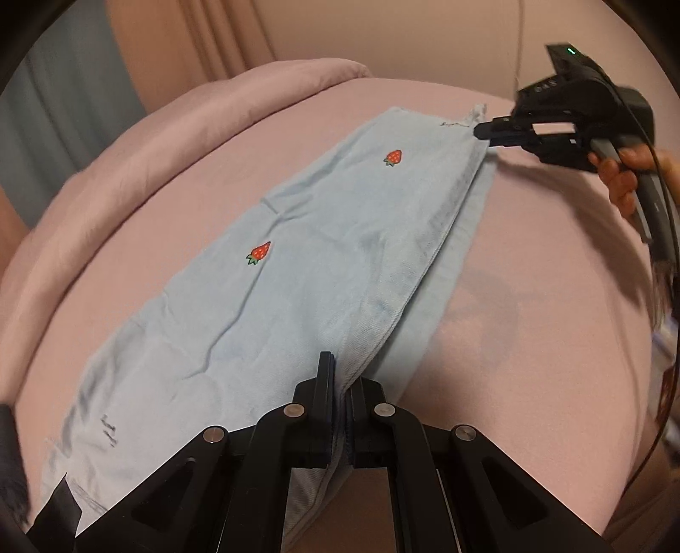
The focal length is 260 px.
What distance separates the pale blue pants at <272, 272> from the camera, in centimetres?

17.2 cm

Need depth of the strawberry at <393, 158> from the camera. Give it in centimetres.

21.5 cm

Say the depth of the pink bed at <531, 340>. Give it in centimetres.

12.1 cm

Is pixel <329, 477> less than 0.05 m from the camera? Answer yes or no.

no

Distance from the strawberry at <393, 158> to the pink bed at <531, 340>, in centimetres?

18.7 cm

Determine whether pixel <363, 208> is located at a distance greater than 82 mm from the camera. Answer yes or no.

yes

